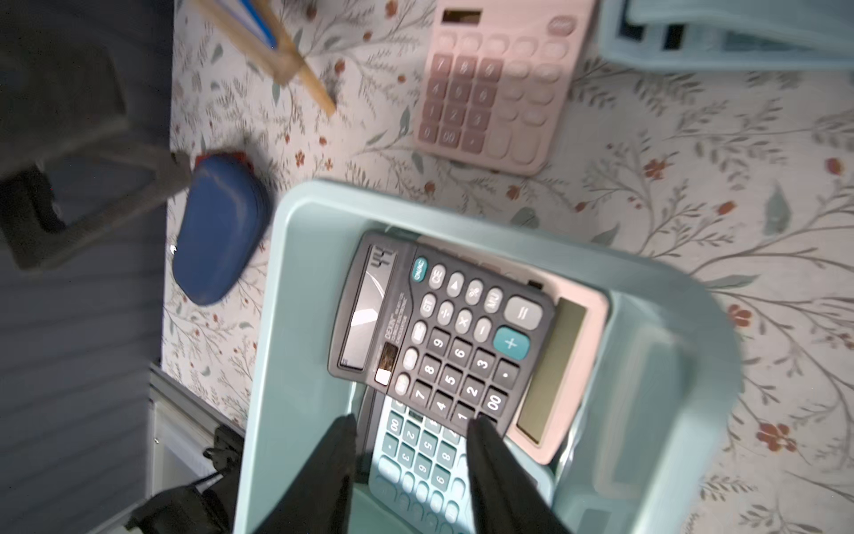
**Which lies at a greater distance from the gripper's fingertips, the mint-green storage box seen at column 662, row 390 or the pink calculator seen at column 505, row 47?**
The pink calculator

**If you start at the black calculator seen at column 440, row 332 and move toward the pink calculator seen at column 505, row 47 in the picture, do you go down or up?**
Up

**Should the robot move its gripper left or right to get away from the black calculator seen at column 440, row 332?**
Left

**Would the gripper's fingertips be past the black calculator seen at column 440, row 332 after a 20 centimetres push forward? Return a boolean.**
True

